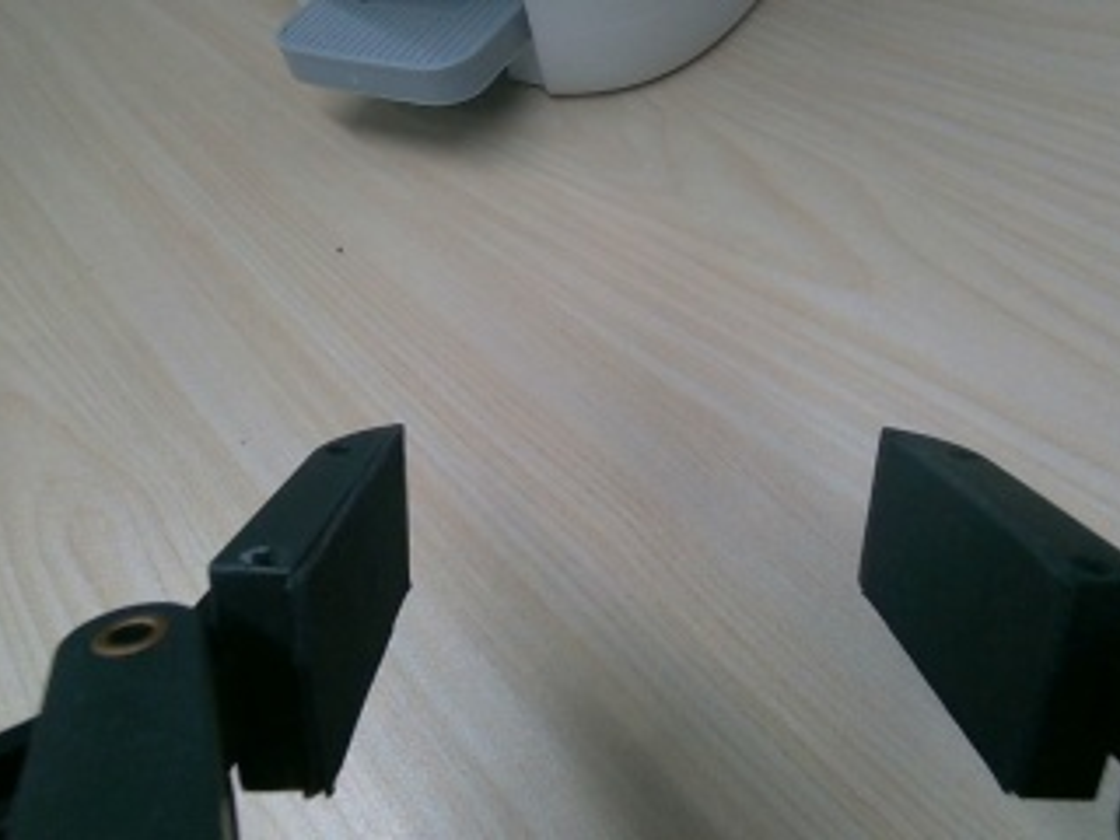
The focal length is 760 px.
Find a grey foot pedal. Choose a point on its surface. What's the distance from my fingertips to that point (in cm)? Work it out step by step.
Where the fingertips would meet: at (622, 464), depth ≈ 11.2 cm
Grey foot pedal: at (411, 50), depth ≈ 19.9 cm
Ahead = object depth - fingertip depth = 19.9 - 11.2 = 8.7 cm
Right of the fingertips ≈ -4.8 cm
Down from the fingertips ≈ -10.3 cm
Total distance = sqrt(ahead^2 + right^2 + down^2) = sqrt(8.7^2 + (-4.8)^2 + (-10.3)^2) = 14.3 cm
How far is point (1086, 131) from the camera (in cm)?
19.0
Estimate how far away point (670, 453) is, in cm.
15.8
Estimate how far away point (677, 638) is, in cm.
13.7
